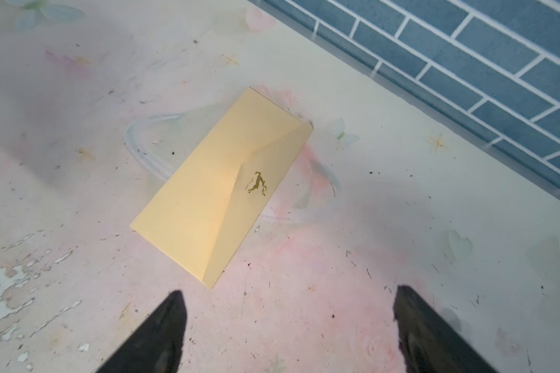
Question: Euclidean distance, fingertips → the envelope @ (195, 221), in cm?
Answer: approx. 23.0 cm

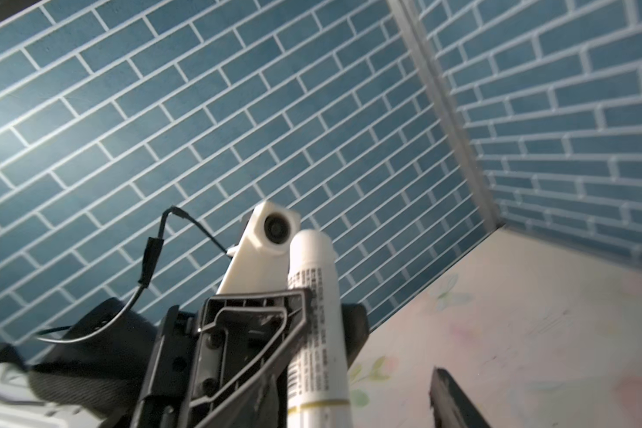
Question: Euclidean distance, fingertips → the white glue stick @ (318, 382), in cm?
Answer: approx. 2.5 cm

